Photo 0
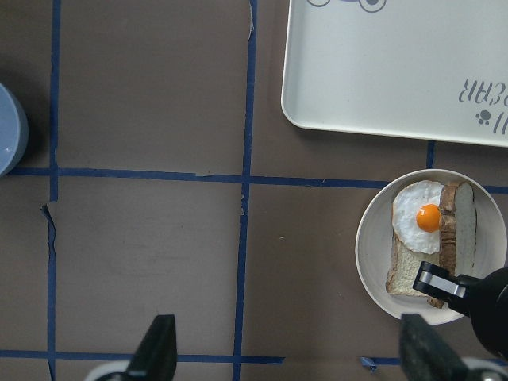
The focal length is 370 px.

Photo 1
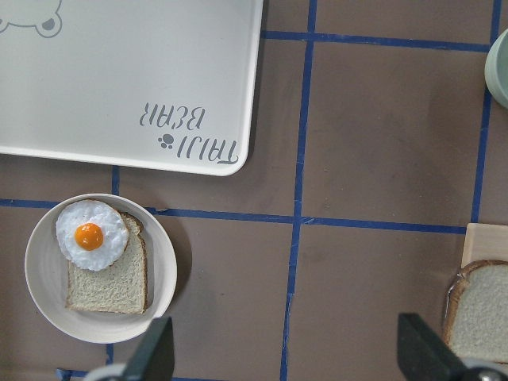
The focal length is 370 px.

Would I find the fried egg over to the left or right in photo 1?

Left

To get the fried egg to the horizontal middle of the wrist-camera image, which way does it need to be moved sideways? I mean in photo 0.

Left

